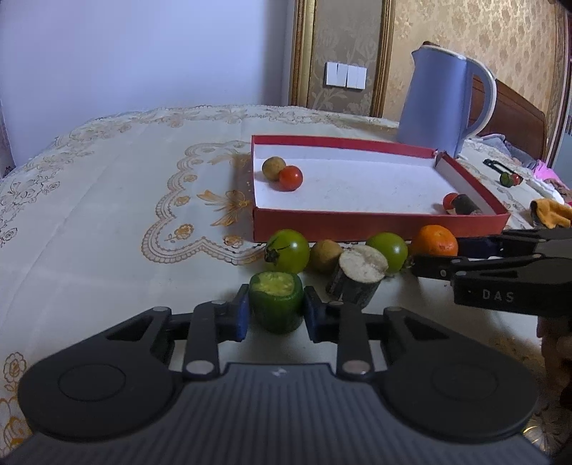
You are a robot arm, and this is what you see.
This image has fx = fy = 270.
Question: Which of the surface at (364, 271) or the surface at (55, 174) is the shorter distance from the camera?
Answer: surface at (364, 271)

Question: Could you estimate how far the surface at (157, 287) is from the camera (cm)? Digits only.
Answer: 17.3

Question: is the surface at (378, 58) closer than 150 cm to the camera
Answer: Yep

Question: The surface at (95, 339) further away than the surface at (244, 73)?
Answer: Nope

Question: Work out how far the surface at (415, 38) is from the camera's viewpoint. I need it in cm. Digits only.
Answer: 84.5

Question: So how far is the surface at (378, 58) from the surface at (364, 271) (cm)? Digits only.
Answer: 101.5

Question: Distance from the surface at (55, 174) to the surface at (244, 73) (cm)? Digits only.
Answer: 75.5

